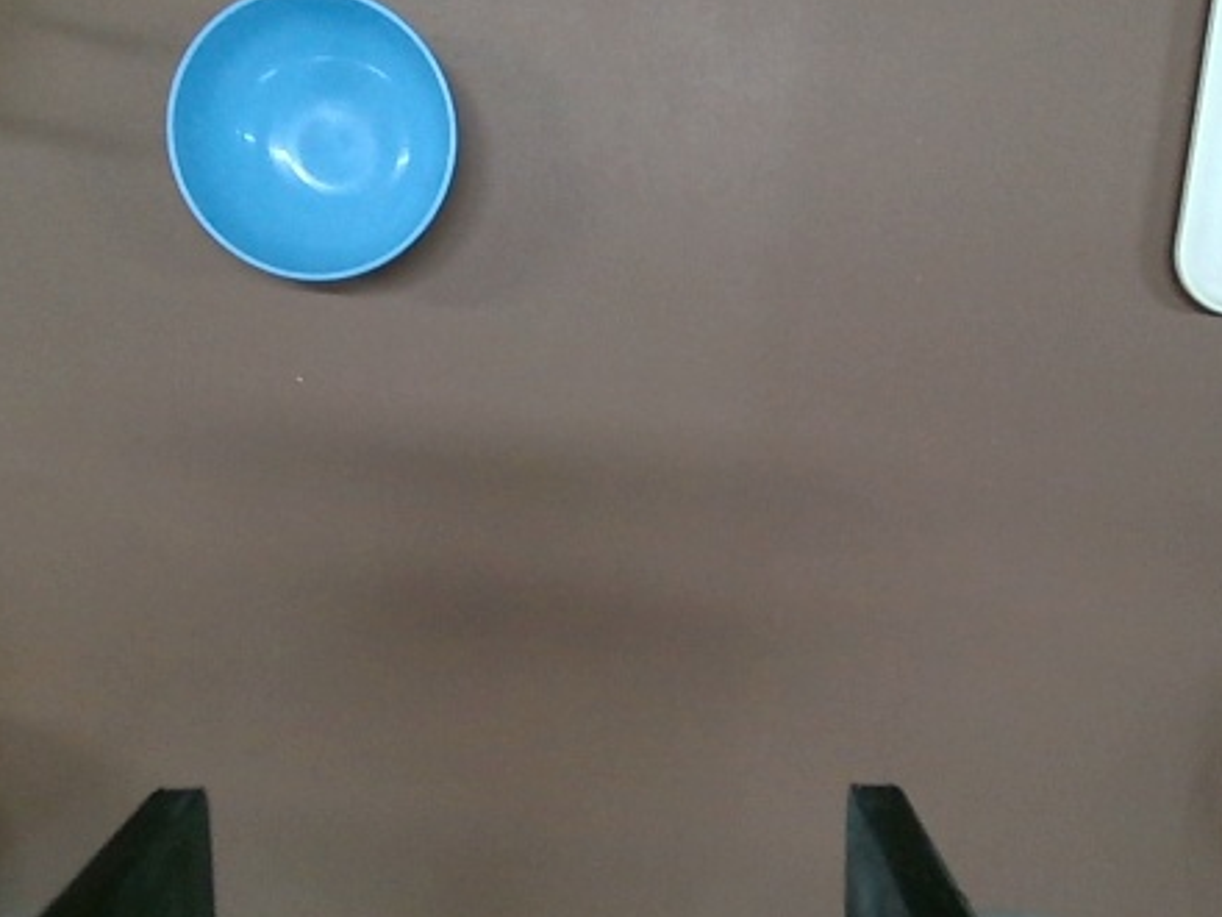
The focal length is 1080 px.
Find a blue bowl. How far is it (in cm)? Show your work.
Pixel: (309, 112)
Edge pixels: (168, 131), (454, 131)
Size in pixels = 454 - 168 = 286 px
Real size ≈ 13.2 cm
Depth = focal length · real size / size in pixels = 1080 · 13.2 / 286 = 49.8 cm
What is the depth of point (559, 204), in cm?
55.2
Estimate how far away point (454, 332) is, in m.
0.563
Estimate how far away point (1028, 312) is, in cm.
56.3
